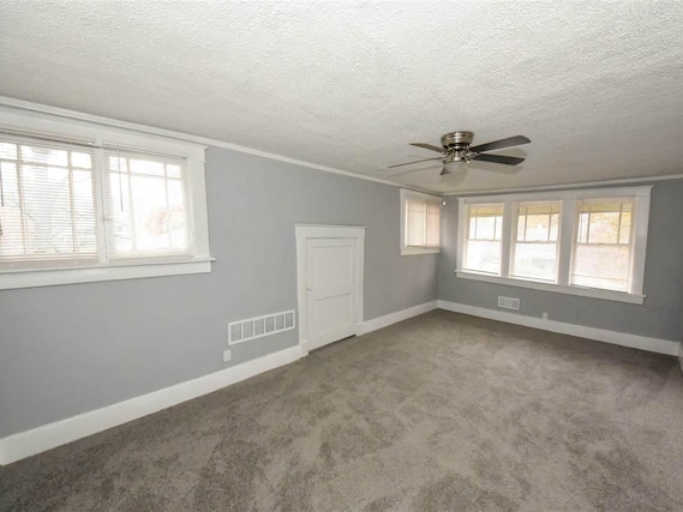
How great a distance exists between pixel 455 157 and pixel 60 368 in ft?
11.3

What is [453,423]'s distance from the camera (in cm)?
240

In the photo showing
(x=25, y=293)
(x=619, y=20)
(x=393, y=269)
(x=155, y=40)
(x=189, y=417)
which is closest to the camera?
(x=619, y=20)

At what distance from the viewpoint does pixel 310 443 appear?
2.22 metres

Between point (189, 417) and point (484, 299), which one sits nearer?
point (189, 417)

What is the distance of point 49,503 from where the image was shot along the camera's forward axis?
1805mm

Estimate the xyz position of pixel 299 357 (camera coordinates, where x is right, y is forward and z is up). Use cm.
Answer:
(-52, 368, -130)

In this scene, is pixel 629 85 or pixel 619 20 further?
pixel 629 85

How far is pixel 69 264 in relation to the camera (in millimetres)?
2248

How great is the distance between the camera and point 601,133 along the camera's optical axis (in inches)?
86.4

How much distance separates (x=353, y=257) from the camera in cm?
428

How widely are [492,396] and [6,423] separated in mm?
3914

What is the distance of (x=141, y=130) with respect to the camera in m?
2.44

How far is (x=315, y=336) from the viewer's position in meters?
3.90

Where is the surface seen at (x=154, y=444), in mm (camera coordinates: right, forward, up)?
(-1420, 2262, -1443)

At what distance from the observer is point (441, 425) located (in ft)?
7.83

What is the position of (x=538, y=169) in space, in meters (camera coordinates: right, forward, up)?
(2.45, 3.40, 1.07)

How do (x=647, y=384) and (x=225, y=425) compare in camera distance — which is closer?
(x=225, y=425)

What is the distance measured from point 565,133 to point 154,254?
3625mm

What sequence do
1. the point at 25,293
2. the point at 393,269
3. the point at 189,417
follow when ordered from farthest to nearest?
the point at 393,269 > the point at 189,417 > the point at 25,293

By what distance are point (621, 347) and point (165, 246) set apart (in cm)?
592

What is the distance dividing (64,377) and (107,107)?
2026mm

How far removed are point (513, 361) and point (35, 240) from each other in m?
4.79
